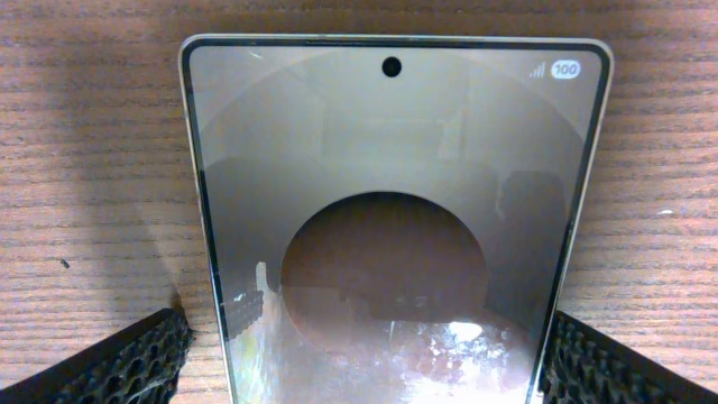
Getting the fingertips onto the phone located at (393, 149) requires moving 7 millimeters to the right, 50 millimeters up and 1 millimeter back.
